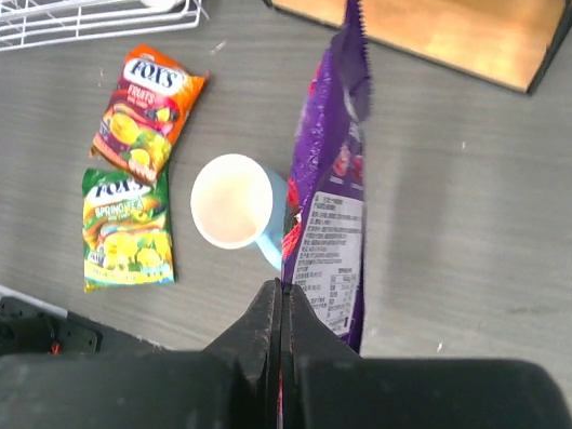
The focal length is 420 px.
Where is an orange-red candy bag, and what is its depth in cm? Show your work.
Position in the image: (156, 93)
Edge pixels: (119, 167), (171, 58)
Apparent size = √((171 − 119)² + (167 − 58)²) = 121 px
Real size ≈ 14.9 cm
Distance from the camera = focal length × real size ÷ apparent size = 420 × 14.9 ÷ 121 = 51.7 cm
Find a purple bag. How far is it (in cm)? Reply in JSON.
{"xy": [324, 217], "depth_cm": 15.2}
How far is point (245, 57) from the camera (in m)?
0.491
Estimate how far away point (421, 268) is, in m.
0.411
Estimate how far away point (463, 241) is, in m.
0.398
